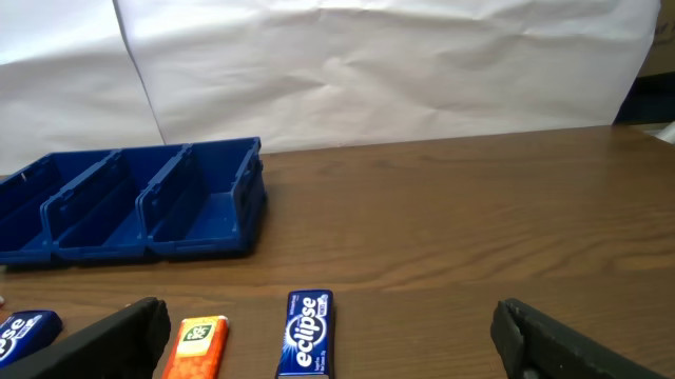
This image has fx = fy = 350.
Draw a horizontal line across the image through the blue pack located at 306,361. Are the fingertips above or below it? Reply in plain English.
In the image, the fingertips are above the blue pack located at 306,361.
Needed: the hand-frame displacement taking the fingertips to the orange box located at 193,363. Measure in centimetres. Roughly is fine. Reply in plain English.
11 centimeters to the left, 16 centimeters down and 9 centimeters forward in the hand's frame.
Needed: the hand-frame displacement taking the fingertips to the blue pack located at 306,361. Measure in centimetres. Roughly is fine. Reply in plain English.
2 centimeters to the left, 15 centimeters down and 8 centimeters forward in the hand's frame.
